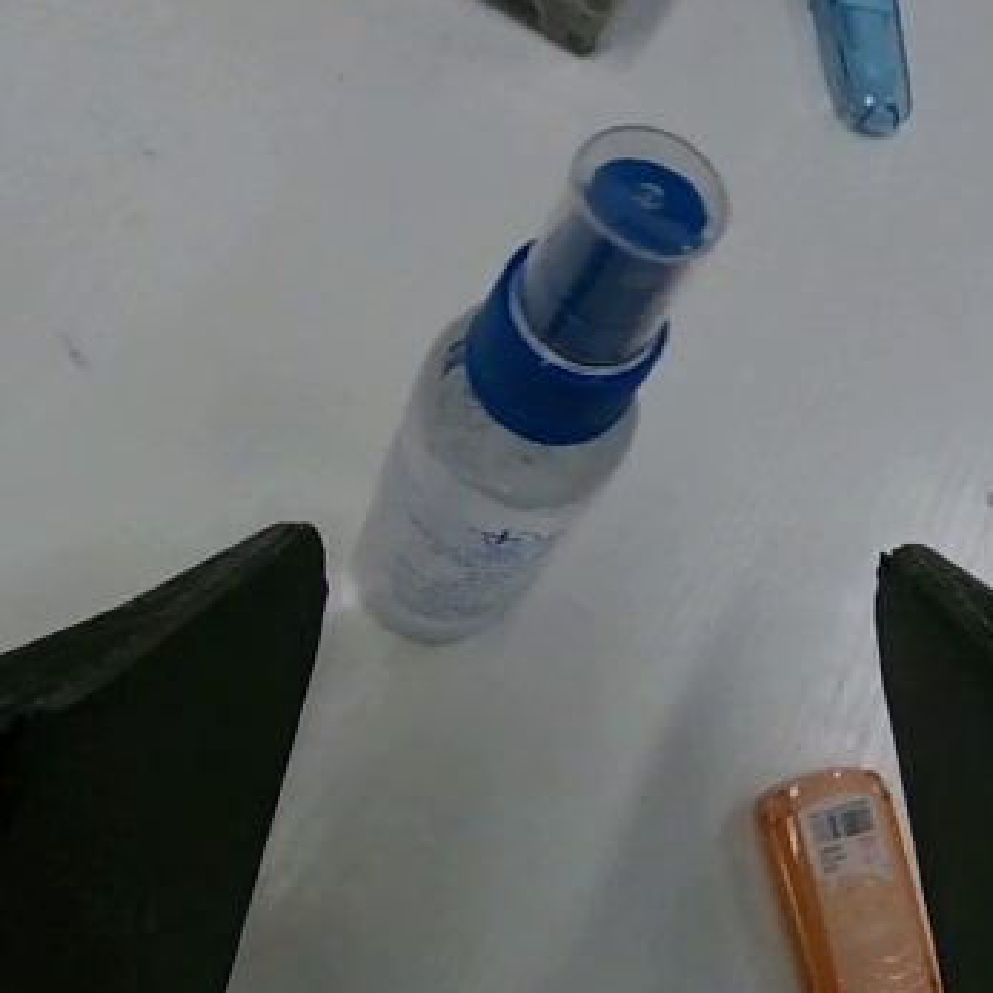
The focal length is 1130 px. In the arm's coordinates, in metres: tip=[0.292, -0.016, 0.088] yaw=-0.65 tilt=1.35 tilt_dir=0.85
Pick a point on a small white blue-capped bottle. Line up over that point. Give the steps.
Small white blue-capped bottle: pixel (513, 444)
Spot straight below the gripper: (484, 698)
Offset right in the image: about -0.013 m (measured parallel to the ground, though from here the point appears right of the landing spot)
Offset up in the image: about 0.012 m
Image right, in the arm's axes = (cos(yaw), sin(yaw)) = (cos(-0.65), sin(-0.65)) = (0.796, -0.605)
Image up, in the arm's axes = (-sin(yaw), cos(yaw)) = (0.605, 0.796)
Move = offset right * image right + offset up * image up = -0.013 * (0.796, -0.605) + 0.012 * (0.605, 0.796) = (-0.003, 0.017) m
Target = tip + move = (0.292, -0.016) + (-0.003, 0.017) = (0.289, 0.001) m
Length of the move = sqrt((-0.003)^2 + 0.017^2) = 0.017 m
Lined up already (within 0.02 m)? 0.017 < 0.02, so yes
